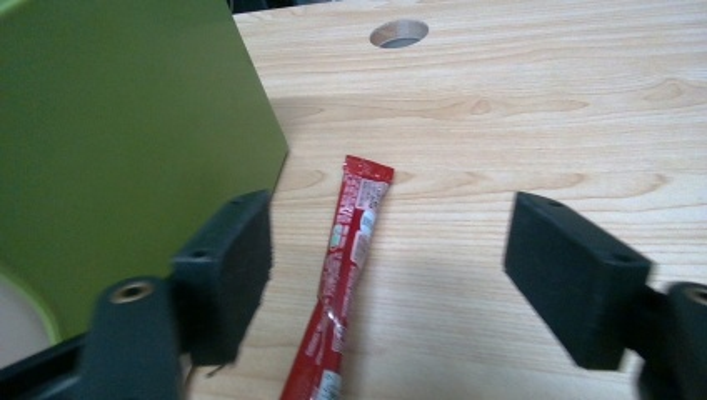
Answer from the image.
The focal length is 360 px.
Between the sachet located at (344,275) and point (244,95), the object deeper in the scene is point (244,95).
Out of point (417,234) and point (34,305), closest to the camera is point (34,305).
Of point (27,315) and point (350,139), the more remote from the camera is point (350,139).
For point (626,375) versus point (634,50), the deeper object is point (634,50).
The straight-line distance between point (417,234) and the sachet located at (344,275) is 1.7 inches.
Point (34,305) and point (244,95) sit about 4.8 inches from each other.
